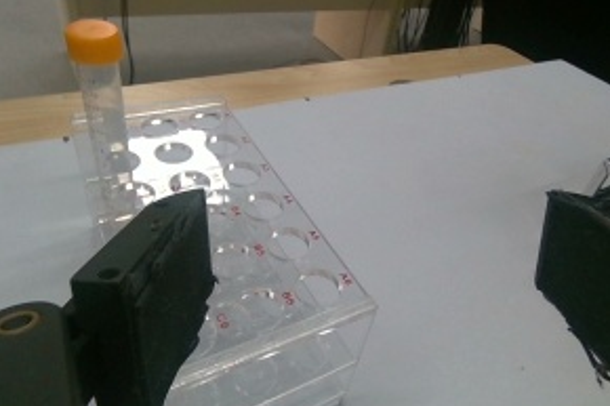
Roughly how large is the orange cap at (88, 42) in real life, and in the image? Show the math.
True span: about 2.0 cm
Edges: (66, 42), (120, 42)
Apparent span = 120 - 66 = 54 px
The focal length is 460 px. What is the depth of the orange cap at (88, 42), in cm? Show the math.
Distance from the camera = focal length * true span / apparent span = 460 * 2.0 / 54 = 17.0 cm
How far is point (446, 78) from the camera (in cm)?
50.5
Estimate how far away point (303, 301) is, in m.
0.164
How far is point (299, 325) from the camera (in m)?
0.155
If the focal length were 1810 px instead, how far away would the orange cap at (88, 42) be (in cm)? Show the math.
Distance from the camera = focal length * true span / apparent span = 1810 * 2.0 / 54 = 67.0 cm
